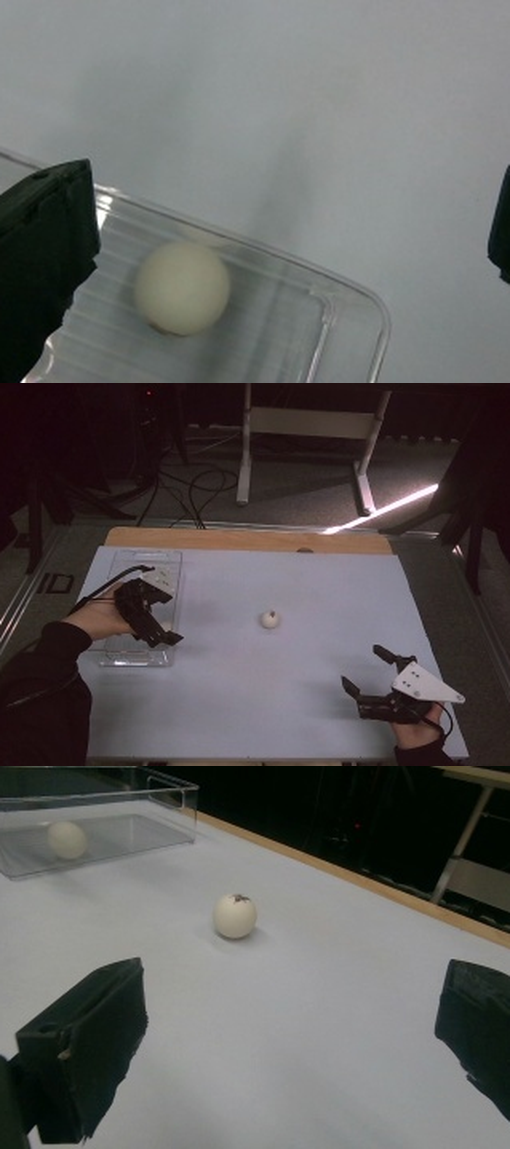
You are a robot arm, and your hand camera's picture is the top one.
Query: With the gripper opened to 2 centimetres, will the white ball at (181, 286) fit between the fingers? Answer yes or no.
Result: No
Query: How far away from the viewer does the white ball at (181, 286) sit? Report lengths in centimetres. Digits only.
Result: 16.6
